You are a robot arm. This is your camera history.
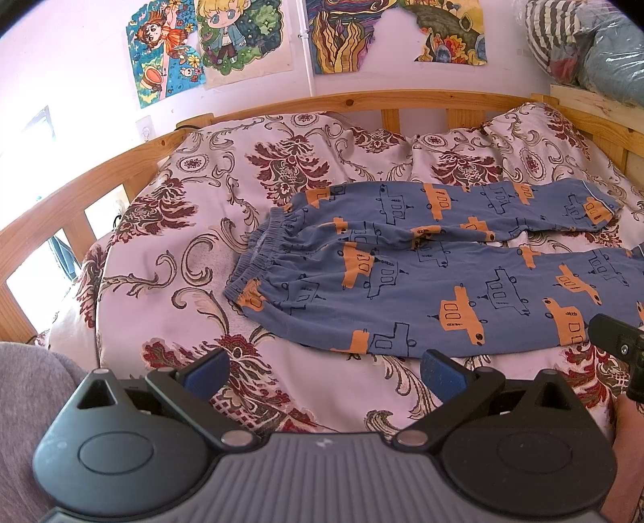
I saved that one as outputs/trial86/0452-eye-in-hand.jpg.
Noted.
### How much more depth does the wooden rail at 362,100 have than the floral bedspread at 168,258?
~14.4 in

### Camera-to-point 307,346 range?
~11.2 in

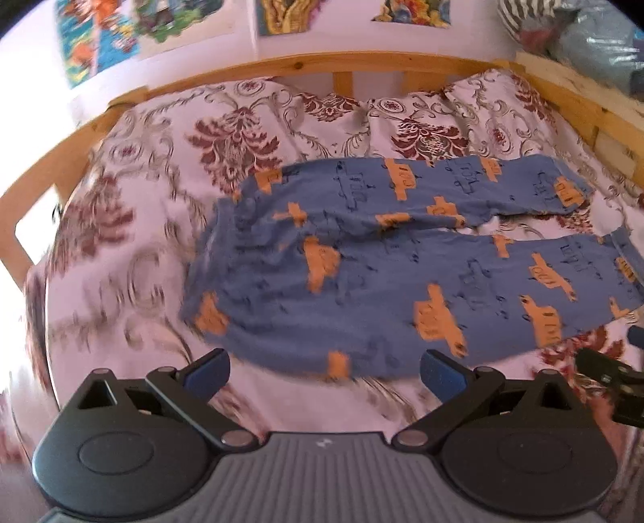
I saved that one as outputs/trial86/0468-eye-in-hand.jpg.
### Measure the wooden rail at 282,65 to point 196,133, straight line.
~12.5 in

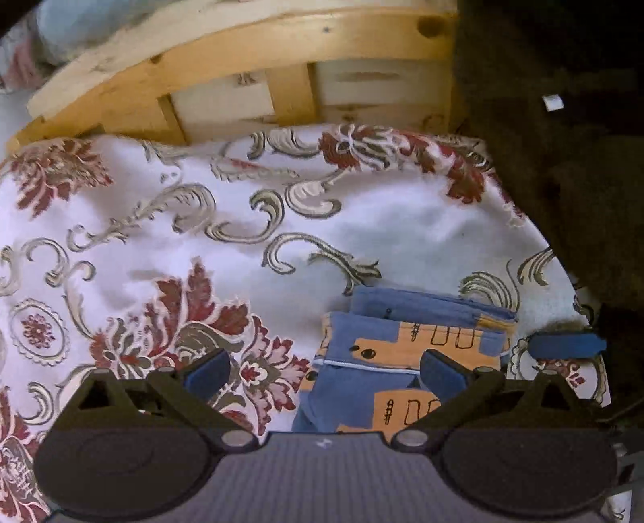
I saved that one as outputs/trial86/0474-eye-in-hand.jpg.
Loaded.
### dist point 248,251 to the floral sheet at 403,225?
~4.2 in

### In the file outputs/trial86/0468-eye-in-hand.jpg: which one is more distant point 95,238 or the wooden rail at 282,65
the wooden rail at 282,65

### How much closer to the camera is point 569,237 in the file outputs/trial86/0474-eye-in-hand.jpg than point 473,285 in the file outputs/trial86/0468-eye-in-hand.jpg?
6.7 in

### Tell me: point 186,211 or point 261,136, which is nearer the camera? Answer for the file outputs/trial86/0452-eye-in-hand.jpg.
point 186,211

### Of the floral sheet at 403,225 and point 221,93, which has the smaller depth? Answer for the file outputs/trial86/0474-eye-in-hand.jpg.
the floral sheet at 403,225

